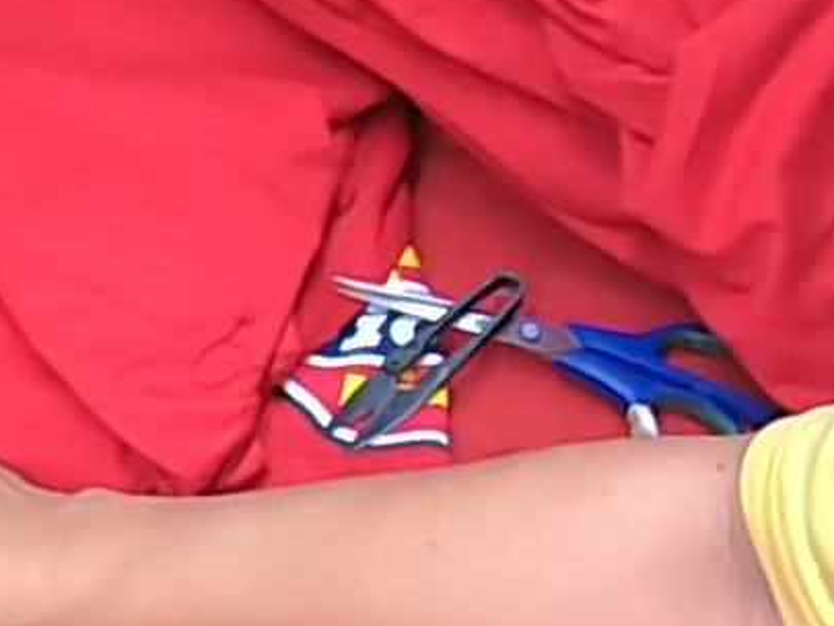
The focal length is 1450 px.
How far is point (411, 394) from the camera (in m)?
0.557
